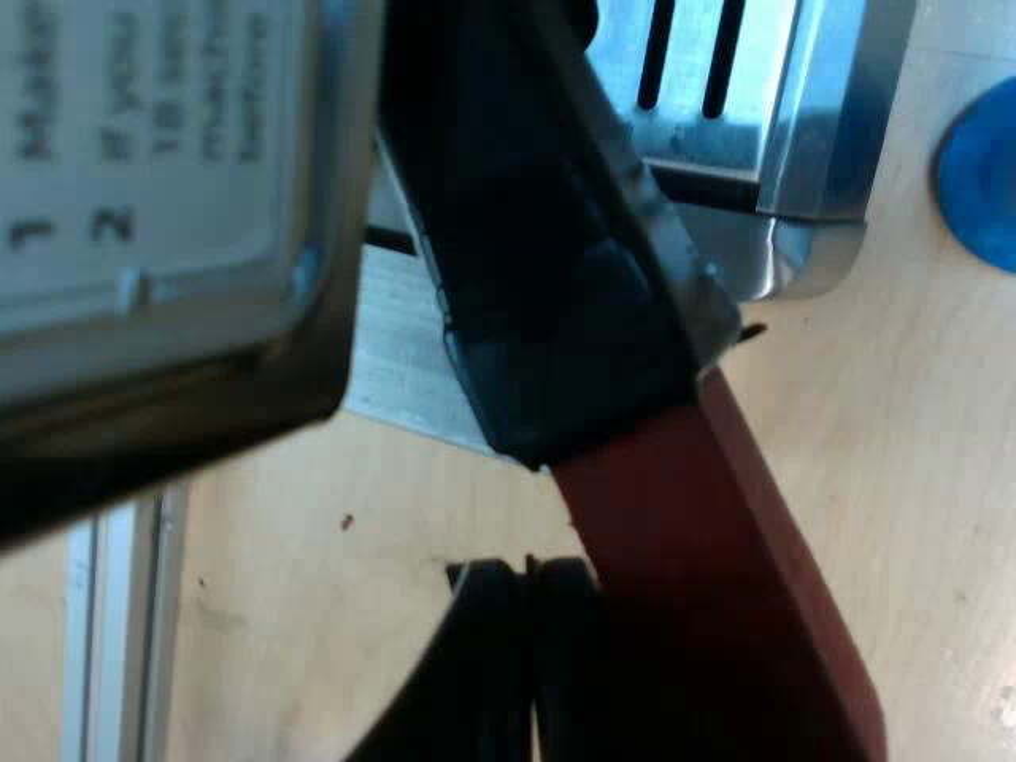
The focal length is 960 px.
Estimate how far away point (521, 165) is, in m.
0.089
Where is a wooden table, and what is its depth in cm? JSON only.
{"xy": [889, 413], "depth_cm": 26.8}
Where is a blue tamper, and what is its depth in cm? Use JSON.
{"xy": [981, 175], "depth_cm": 24.2}
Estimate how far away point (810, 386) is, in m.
0.273
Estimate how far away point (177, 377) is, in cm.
6.3
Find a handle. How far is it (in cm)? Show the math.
Pixel: (548, 270)
Endpoints: (422, 256), (637, 157)
Size in the image = √((637 - 422)² + (256 - 157)²) = 237 px
Actual size ≈ 2.3 cm
Depth = focal length × actual size / size in the image = 960 × 2.3 / 237 = 9.3 cm
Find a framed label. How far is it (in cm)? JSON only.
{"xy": [143, 159], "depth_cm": 5.7}
